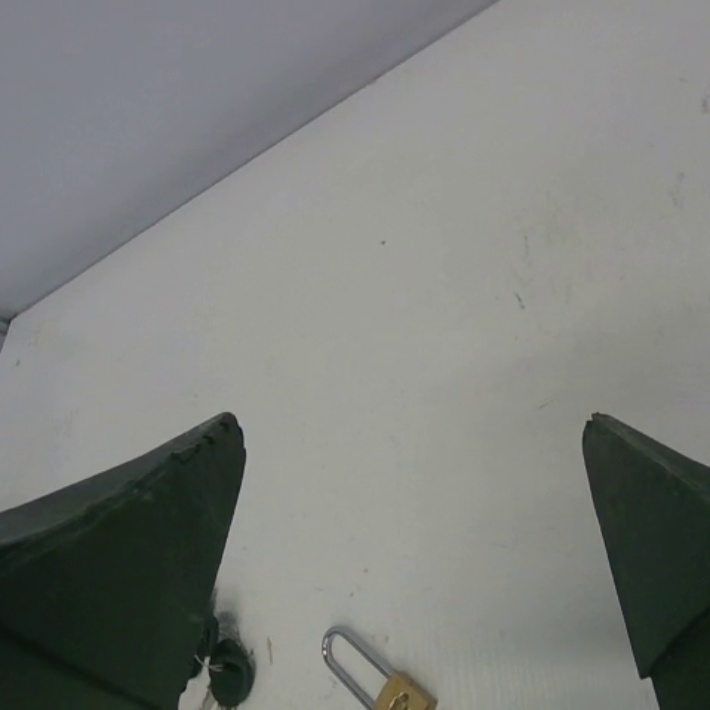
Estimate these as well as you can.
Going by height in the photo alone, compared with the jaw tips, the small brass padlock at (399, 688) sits lower.
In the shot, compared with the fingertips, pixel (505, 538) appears lower.
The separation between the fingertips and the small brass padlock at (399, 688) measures 20.4 centimetres.
